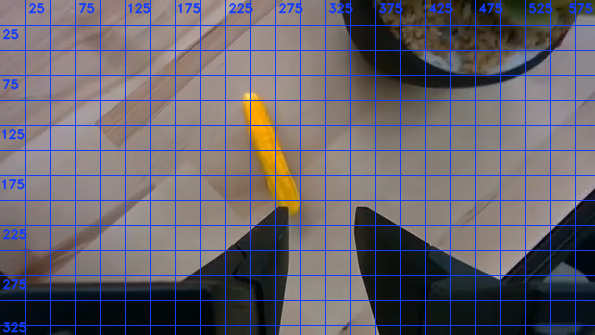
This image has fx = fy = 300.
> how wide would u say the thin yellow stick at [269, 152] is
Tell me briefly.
Approximately 1.4 centimetres.
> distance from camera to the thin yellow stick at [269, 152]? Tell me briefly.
It's 15.4 centimetres away.
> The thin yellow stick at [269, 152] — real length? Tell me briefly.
I'd say 6.8 centimetres.
